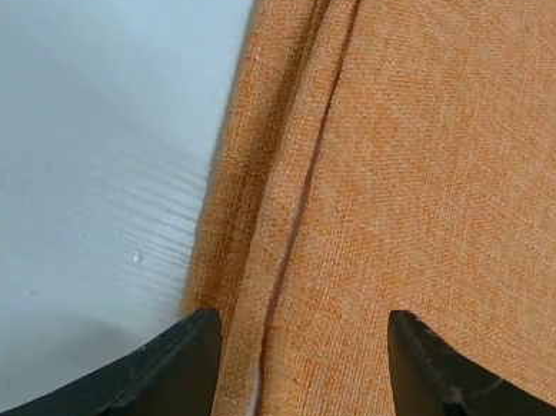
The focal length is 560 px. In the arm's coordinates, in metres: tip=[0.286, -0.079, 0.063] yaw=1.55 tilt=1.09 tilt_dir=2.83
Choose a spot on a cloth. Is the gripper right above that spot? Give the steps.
Cloth: at (506, 130)
Going straight down, the gripper lands at: (266, 323)
Gap right in the image ≈ 0.127 m
Gap up in the image ≈ 0.090 m
Image right, in the arm's axes = (cos(yaw), sin(yaw)) = (cos(1.55), sin(1.55)) = (0.021, 1.000)
Image up, in the arm's axes = (-sin(yaw), cos(yaw)) = (-1.000, 0.021)
Move = gap right * image right + gap up * image up = 0.127 * (0.021, 1.000) + 0.090 * (-1.000, 0.021) = (-0.087, 0.129) m
New position = tip + move = (0.286, -0.079) + (-0.087, 0.129) = (0.199, 0.050) m
Length of the move = sqrt((-0.087)^2 + 0.129^2) = 0.156 m
Lined up (within 0.02 m)? 0.156 >= 0.02, so no
